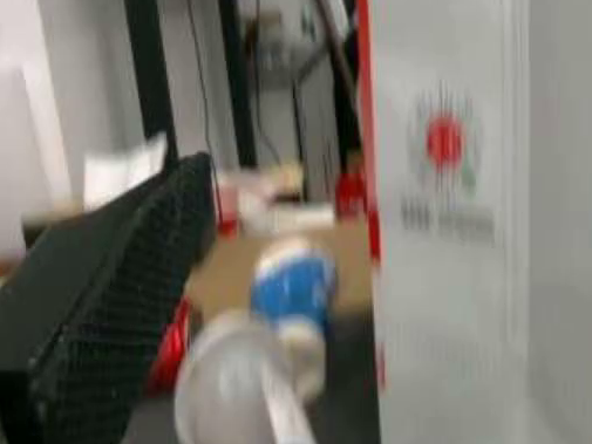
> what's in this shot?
A blurry close-up of a cluttered area with a black ridged object on the left, a white panel with a red round mark on the right, and blue, white and red items between them.
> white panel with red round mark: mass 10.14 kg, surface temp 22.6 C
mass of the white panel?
The white panel's mass is 10.14 kg.
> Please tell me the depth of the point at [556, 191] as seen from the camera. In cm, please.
24.6 centimeters
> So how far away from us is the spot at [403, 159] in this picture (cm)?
30.6 centimeters
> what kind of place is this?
It looks like a cluttered indoor workspace.
